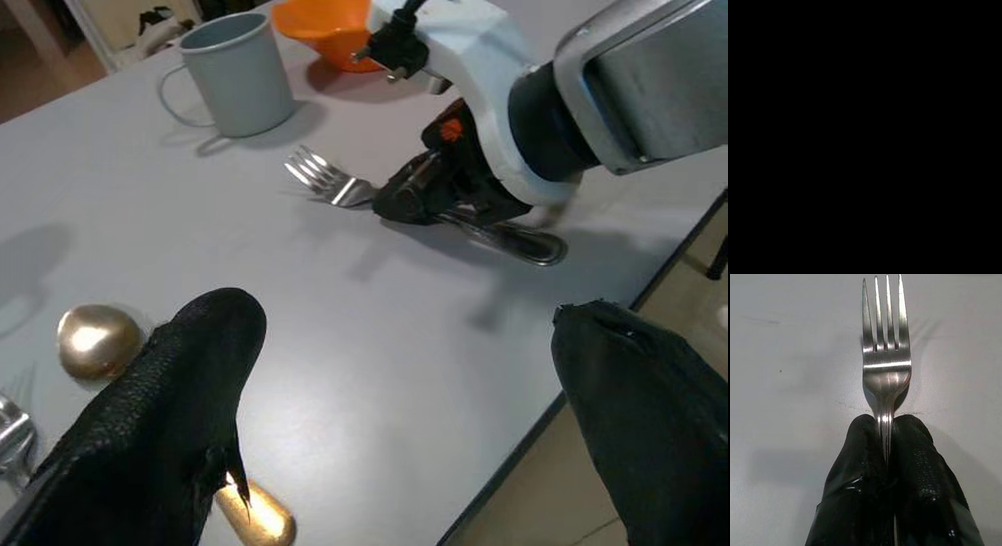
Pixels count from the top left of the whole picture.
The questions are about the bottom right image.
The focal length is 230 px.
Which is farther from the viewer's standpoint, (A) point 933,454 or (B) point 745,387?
(B) point 745,387

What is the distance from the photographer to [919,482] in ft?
0.21

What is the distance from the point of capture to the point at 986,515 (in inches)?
3.48

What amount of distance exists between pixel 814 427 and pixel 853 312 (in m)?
0.07

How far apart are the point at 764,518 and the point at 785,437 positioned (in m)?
0.03

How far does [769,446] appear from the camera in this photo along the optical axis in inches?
4.12

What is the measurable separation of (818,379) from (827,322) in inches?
1.52

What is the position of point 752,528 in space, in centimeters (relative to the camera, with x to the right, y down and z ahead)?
(-4.5, 4.7, 9.2)

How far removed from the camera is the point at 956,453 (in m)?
0.10

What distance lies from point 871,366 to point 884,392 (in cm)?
1.6

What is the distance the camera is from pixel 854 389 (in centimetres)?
11.3

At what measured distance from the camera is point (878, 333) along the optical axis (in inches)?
4.71

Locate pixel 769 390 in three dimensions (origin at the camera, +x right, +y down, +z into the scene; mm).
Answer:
(-50, -10, 117)

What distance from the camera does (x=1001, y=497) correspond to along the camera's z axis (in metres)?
0.09

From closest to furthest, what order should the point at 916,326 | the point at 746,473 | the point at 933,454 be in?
the point at 933,454
the point at 746,473
the point at 916,326

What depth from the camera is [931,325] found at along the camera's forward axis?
128mm

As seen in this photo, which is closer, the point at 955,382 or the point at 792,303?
the point at 955,382

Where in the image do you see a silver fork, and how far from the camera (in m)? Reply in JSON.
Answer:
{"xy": [885, 348], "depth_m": 0.117}
